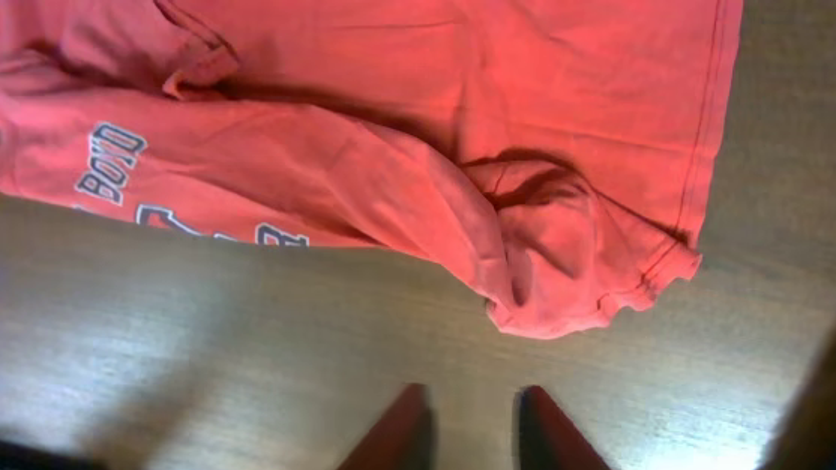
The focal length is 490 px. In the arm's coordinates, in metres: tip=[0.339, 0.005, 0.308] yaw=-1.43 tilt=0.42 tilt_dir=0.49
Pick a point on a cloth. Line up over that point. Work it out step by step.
Cloth: pixel (475, 134)
Going straight down, the gripper lands at: (530, 301)
Offset right in the picture ≈ -0.045 m
Offset up in the picture ≈ 0.133 m
Picture right, in the arm's axes = (cos(yaw), sin(yaw)) = (cos(-1.43), sin(-1.43)) = (0.140, -0.990)
Picture up, in the arm's axes = (-sin(yaw), cos(yaw)) = (0.990, 0.140)
Move = offset right × picture right + offset up × picture up = -0.045 × (0.140, -0.990) + 0.133 × (0.990, 0.140) = (0.125, 0.063) m
New position = tip + move = (0.339, 0.005) + (0.125, 0.063) = (0.464, 0.068) m
Length of the move = √(0.125² + 0.063²) = 0.140 m
Lined up already (within 0.02 m)? 0.140 ≥ 0.02, so no
